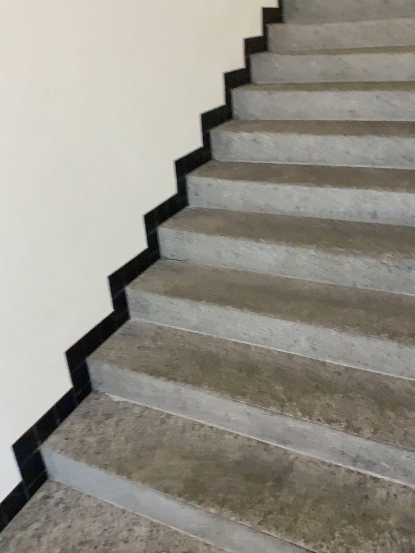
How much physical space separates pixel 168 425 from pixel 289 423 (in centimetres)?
43

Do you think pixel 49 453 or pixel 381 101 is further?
pixel 381 101

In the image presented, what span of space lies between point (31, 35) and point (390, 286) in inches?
57.2

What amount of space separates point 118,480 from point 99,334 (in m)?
0.55

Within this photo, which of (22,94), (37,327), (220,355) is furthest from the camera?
(220,355)

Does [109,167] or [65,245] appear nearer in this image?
[65,245]

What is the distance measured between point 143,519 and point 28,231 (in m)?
0.97

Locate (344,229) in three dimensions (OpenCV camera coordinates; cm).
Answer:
(56, -19, 200)

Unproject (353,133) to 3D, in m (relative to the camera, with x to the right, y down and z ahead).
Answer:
(0.71, -0.69, 2.35)

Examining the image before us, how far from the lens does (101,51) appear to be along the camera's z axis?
1.66m

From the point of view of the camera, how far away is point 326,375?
1653mm

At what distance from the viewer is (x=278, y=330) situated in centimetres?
175

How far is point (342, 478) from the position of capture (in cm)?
146

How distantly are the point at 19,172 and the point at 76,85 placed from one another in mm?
379

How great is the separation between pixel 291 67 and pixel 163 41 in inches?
41.1

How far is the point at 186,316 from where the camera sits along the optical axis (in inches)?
75.8

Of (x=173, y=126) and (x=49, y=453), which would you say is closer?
(x=49, y=453)

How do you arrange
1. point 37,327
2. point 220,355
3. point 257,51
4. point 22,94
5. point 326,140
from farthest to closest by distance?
point 257,51 > point 326,140 > point 220,355 > point 37,327 > point 22,94

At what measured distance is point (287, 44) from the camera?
115 inches

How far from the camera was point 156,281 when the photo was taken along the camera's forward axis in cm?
202

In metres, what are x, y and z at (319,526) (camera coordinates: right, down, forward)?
(0.30, 0.68, 1.34)

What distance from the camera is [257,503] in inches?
55.3

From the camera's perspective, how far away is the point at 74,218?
5.44 feet
